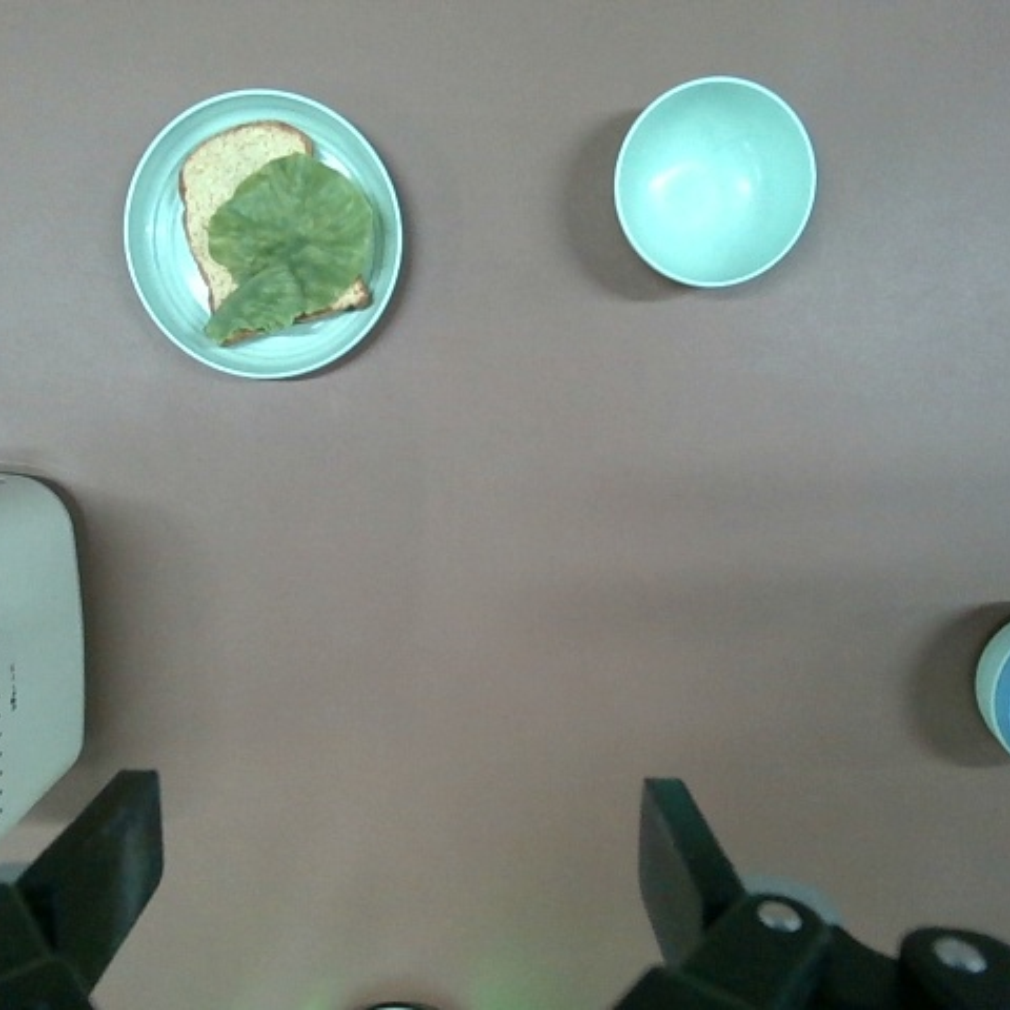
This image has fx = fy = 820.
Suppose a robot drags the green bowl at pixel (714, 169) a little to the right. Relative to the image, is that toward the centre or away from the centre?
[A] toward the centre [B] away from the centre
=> [B]
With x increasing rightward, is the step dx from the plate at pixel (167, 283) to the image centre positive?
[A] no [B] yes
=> [B]
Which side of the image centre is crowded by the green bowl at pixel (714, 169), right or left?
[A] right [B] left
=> [A]
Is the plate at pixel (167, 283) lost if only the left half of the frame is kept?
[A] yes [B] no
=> [B]
